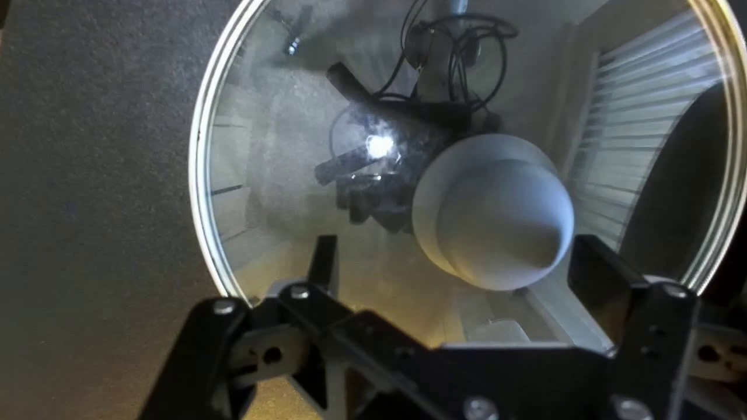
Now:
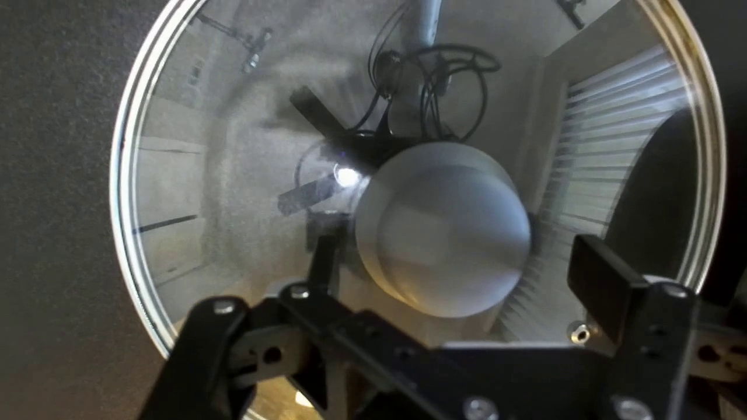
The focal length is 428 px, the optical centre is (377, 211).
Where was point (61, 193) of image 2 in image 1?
[143, 180]
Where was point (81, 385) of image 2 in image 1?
[166, 344]
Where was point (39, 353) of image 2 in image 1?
[129, 318]
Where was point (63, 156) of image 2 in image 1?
[143, 147]
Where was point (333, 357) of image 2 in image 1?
on the gripper
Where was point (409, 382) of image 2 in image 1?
on the gripper
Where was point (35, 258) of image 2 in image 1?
[122, 237]
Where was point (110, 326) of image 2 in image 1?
[189, 295]
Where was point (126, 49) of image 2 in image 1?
[197, 48]
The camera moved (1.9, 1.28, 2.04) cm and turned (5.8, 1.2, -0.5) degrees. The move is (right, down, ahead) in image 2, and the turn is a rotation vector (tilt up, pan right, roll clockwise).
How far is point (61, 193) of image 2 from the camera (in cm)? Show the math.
Same point in image 1: (143, 180)
Lens distortion: small
Corrected for the turn = (143, 180) rotated by (-5.8, -1.2, 0.5) degrees = (132, 221)
Disparity in x = 132 - 61 = 71 px
Pixels from centre = 132 - 377 = -245 px
Depth = (focal length × move right - pixels from centre × move ahead) / disparity = (428 × 1.9 - (-245) × 2.04) / 71 = (813.2 - (-499.8)) / 71 = 1313 / 71 = 18.5 cm
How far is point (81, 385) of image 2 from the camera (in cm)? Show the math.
Same point in image 1: (166, 344)
Lens distortion: small
Corrected for the turn = (166, 344) rotated by (-5.8, -1.2, 0.5) degrees = (145, 393)
Disparity in x = 145 - 81 = 64 px
Pixels from centre = 145 - 377 = -232 px
Depth = (focal length × move right - pixels from centre × move ahead) / disparity = (428 × 1.9 - (-232) × 2.04) / 64 = (813.2 - (-473.28)) / 64 = 1286.48 / 64 = 20.1 cm
